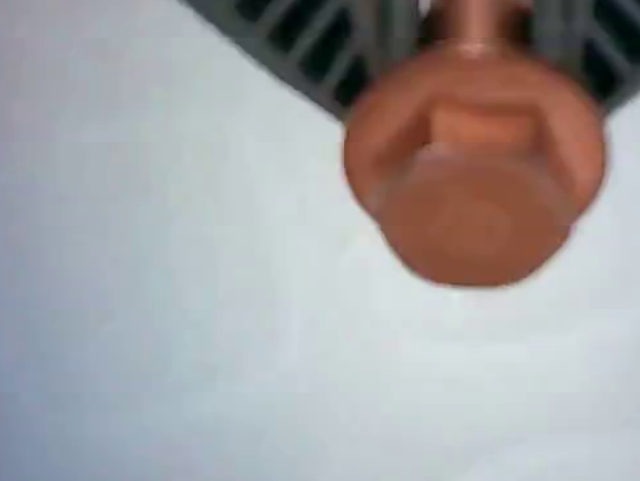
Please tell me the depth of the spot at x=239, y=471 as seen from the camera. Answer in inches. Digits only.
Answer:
10.0
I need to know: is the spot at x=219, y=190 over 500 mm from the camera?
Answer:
no
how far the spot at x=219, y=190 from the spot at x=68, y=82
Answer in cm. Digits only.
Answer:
7.7
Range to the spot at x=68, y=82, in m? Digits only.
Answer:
0.247
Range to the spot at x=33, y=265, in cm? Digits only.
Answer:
25.7
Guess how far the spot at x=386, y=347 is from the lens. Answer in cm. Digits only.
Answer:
24.1
